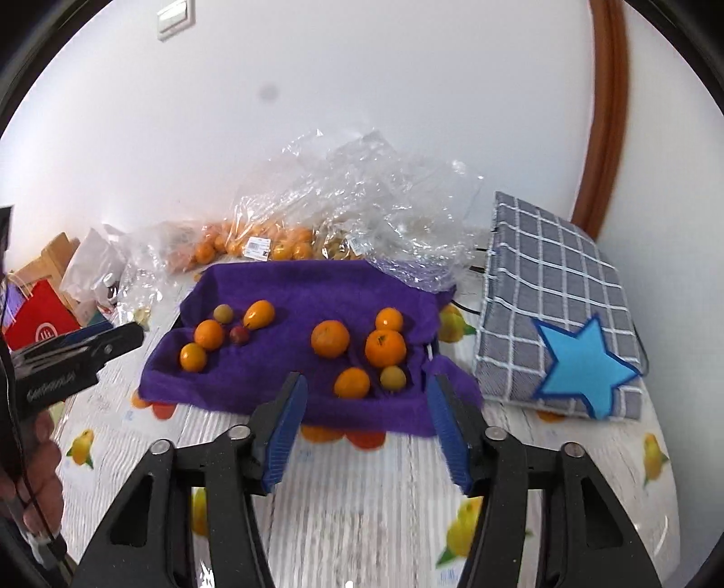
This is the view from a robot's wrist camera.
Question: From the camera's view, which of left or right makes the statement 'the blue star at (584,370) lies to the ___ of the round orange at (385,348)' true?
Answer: Right.

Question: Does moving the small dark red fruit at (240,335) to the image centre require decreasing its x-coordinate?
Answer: No.

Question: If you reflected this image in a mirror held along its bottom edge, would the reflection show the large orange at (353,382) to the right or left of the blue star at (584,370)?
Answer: Left.

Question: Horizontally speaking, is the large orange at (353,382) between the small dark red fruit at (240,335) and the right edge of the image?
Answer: Yes.

